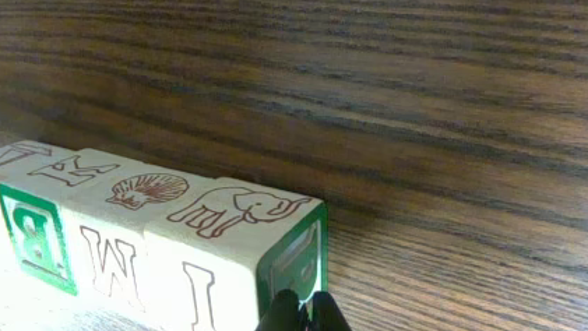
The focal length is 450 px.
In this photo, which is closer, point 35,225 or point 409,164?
point 409,164

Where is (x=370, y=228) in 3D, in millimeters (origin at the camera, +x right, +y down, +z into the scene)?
(18, 15, 106)

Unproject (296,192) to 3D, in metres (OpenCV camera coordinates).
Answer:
(0.001, 0.007, 0.114)

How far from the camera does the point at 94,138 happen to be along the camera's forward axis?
0.150 meters

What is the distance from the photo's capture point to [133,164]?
136 millimetres

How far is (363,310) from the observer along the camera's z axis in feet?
0.381

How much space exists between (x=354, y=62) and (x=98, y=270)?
0.081m

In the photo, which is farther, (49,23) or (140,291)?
(49,23)

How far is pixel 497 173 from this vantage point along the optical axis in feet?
0.285

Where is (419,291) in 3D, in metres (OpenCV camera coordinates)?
(0.029, 0.029, 0.105)

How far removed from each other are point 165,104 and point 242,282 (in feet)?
0.200

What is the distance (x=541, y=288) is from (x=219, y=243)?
0.065 metres

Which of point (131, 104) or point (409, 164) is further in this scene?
point (131, 104)

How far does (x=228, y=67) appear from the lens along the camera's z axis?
0.111m

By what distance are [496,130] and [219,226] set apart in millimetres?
60

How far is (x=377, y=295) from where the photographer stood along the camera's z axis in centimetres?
11.2

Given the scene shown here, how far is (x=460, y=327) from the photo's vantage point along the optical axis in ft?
0.338

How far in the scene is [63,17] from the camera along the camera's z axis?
0.448 feet

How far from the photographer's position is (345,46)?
94mm

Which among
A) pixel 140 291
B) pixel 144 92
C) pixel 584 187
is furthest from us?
pixel 144 92

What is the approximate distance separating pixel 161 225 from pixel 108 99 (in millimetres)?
57

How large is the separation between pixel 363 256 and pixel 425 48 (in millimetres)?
51

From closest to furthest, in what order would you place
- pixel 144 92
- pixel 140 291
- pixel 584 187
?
pixel 584 187
pixel 140 291
pixel 144 92
